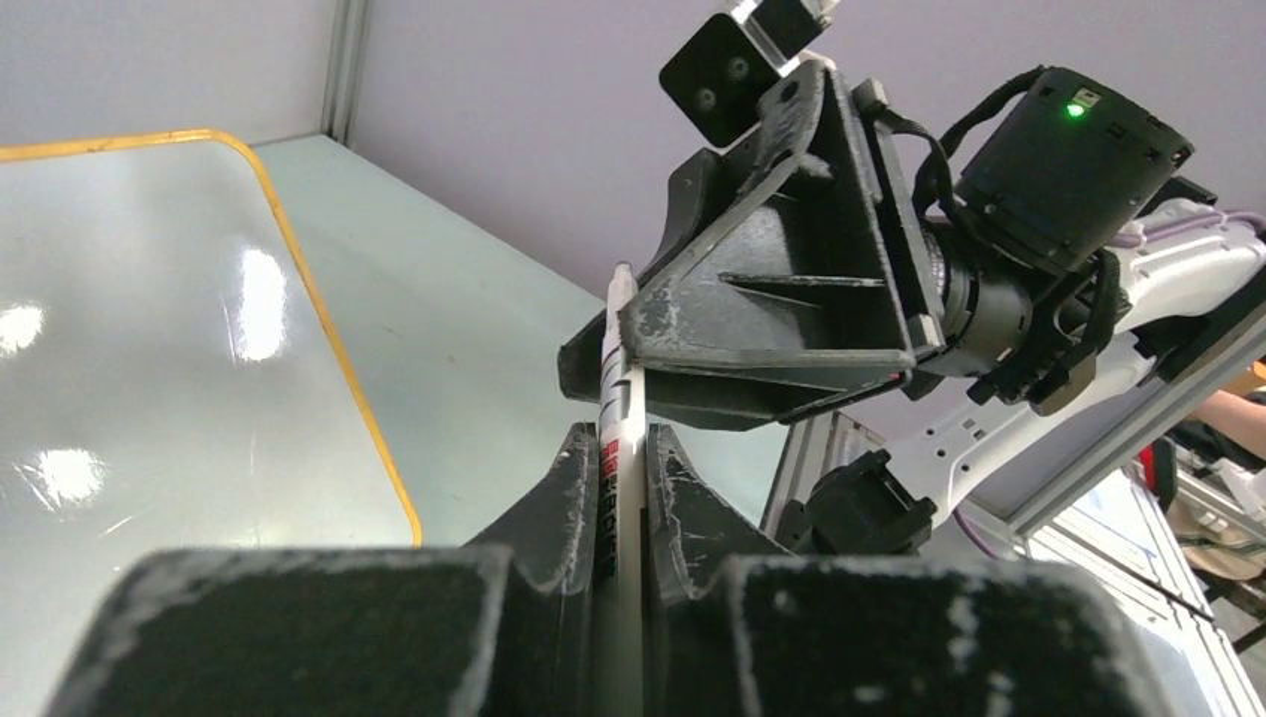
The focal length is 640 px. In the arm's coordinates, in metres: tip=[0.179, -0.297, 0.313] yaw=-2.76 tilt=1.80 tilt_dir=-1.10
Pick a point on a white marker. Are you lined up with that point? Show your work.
White marker: at (615, 375)
Going straight down, the gripper lands at: (630, 441)
Error right in the image ≈ -0.010 m
Error up in the image ≈ -0.001 m
Image right, in the arm's axes = (cos(yaw), sin(yaw)) = (cos(-2.76), sin(-2.76)) = (-0.928, -0.372)
Image up, in the arm's axes = (-sin(yaw), cos(yaw)) = (0.372, -0.928)
Move = error right × image right + error up × image up = -0.010 × (-0.928, -0.372) + (-0.001) × (0.372, -0.928) = (0.009, 0.005) m
Goal = tip + move = (0.179, -0.297) + (0.009, 0.005) = (0.188, -0.292) m
Distance to move = √(0.009² + 0.005²) = 0.010 m
Lined up (within 0.02 m)? 0.010 < 0.02, so yes
